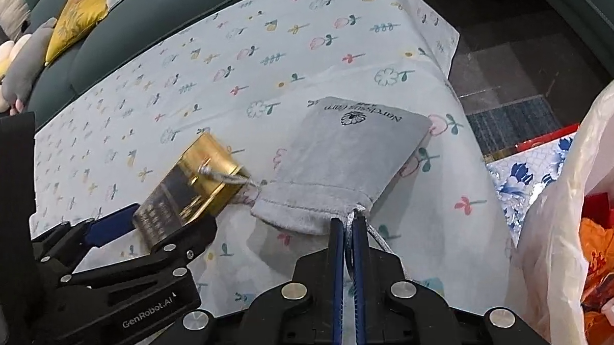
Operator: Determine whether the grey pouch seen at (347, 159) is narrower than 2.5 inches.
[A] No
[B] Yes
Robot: A
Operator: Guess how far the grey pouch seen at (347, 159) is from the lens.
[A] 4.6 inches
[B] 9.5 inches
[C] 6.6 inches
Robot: C
